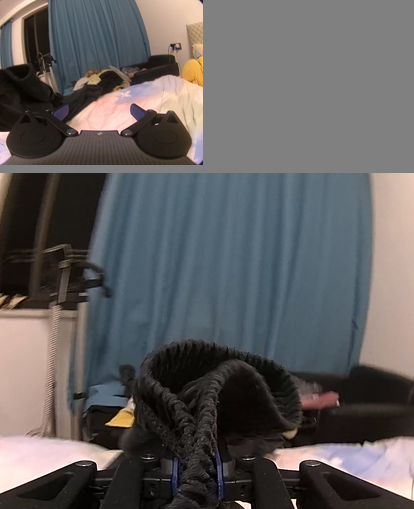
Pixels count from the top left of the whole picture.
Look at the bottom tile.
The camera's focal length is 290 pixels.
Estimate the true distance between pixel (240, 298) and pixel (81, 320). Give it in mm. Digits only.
853
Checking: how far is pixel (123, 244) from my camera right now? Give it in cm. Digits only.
140.7
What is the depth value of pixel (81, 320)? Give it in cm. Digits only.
112.9
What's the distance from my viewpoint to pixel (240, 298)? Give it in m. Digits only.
1.614
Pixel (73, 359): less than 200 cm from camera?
yes
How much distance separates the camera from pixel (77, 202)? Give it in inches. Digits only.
58.1
